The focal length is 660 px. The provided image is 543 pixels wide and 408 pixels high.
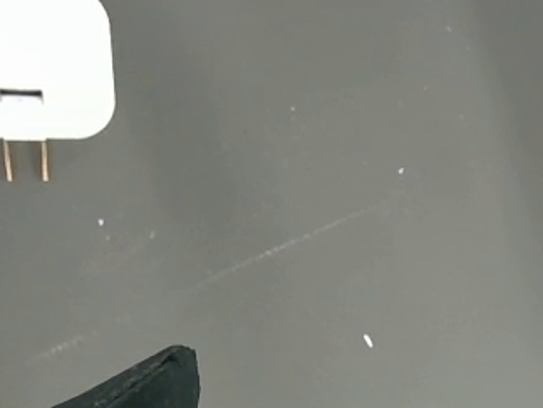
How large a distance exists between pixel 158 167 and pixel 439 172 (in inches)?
5.81

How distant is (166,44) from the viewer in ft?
0.970

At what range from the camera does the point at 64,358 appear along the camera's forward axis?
28.3 cm

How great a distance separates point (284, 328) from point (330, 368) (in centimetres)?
3.5

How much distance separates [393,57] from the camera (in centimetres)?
33.6

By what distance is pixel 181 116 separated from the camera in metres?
0.298

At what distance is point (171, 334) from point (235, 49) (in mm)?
130

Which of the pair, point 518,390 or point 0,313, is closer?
point 0,313

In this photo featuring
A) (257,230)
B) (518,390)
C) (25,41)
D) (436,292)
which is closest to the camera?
(25,41)

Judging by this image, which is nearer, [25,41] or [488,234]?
[25,41]

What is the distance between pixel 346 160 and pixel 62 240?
5.29 inches

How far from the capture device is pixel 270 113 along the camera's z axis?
31.3 cm

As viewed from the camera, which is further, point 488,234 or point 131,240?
point 488,234

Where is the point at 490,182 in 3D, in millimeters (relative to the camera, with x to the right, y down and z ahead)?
(123, -13, 361)

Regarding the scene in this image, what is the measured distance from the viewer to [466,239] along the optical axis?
1.168ft

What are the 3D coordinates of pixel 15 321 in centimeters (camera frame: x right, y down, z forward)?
(-10.1, 4.8, 27.6)

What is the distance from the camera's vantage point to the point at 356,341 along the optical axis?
0.332 metres

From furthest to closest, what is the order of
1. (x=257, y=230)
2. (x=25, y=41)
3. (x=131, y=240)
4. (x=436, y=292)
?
(x=436, y=292), (x=257, y=230), (x=131, y=240), (x=25, y=41)

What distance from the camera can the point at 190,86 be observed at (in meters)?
0.299

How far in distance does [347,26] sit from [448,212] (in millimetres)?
110

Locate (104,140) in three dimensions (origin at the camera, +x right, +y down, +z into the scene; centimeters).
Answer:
(-6.7, -2.5, 28.7)

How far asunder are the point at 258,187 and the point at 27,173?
0.314 feet

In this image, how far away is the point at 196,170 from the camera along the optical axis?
0.988ft
